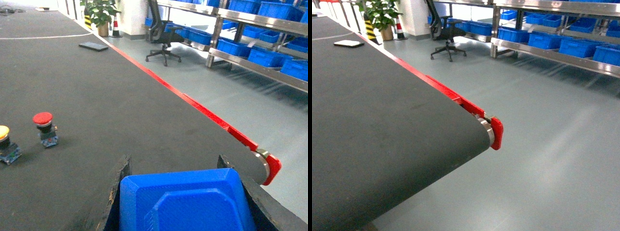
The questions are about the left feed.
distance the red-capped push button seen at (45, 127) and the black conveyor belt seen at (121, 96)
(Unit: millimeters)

312 millimeters

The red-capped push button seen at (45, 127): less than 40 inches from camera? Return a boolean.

true

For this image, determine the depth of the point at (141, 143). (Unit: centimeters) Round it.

50 centimeters

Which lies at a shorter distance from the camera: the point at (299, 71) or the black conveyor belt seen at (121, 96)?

the black conveyor belt seen at (121, 96)

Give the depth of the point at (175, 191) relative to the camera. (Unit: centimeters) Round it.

6 centimeters

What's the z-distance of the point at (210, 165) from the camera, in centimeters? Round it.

46 centimeters

